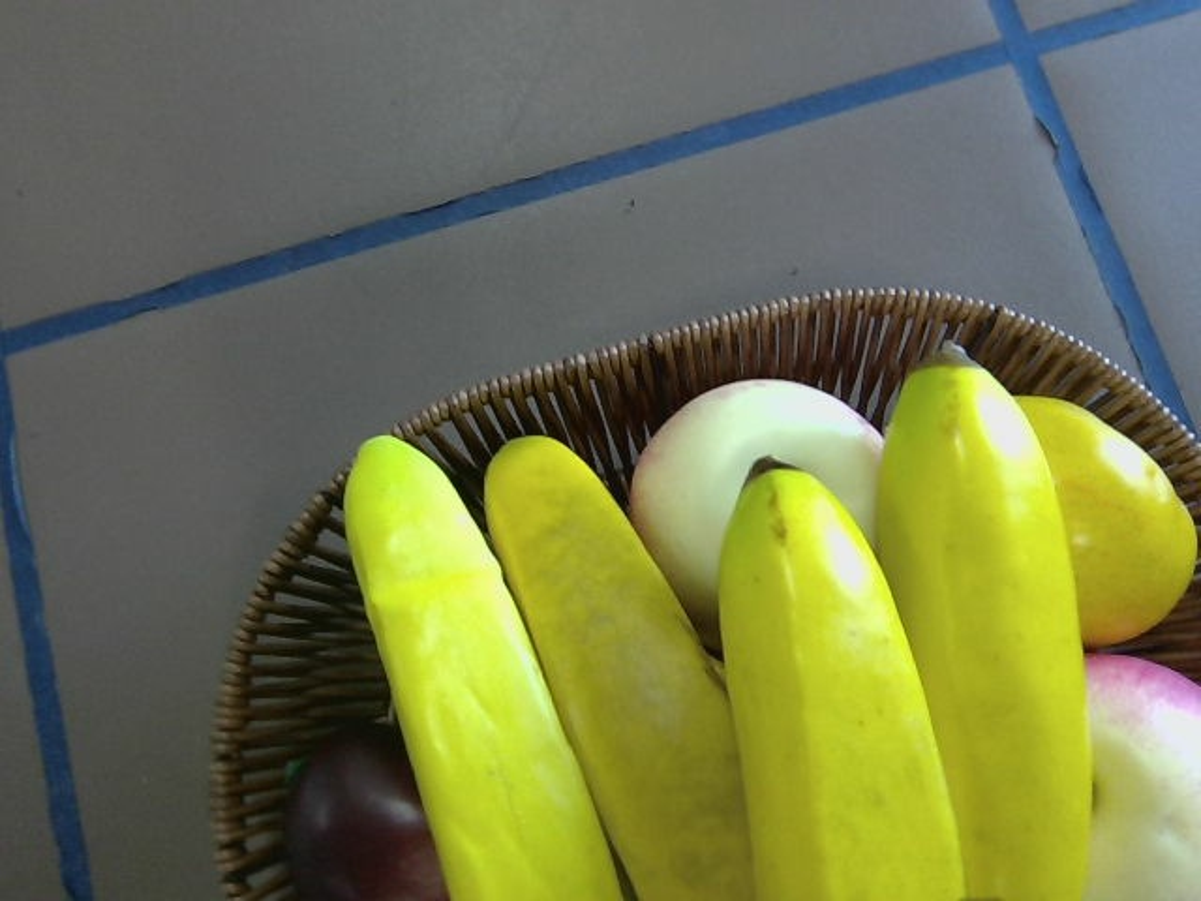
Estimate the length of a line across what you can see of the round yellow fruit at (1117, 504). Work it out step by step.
True size ≈ 5.9 cm
Endpoints: (1093, 413), (1150, 625)
Size in pixels = √((1150 - 1093)² + (625 - 413)²) = 220 px
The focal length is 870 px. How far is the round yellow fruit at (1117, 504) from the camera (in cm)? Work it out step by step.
Distance from the camera = focal length × true size / size in pixels = 870 × 5.9 / 220 = 23.3 cm
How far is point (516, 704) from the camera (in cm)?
20.1
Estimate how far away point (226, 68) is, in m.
0.336
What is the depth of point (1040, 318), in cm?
31.0
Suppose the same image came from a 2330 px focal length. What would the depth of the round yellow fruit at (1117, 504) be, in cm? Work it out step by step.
Distance from the camera = focal length × true size / size in pixels = 2330 × 5.9 / 220 = 62.5 cm
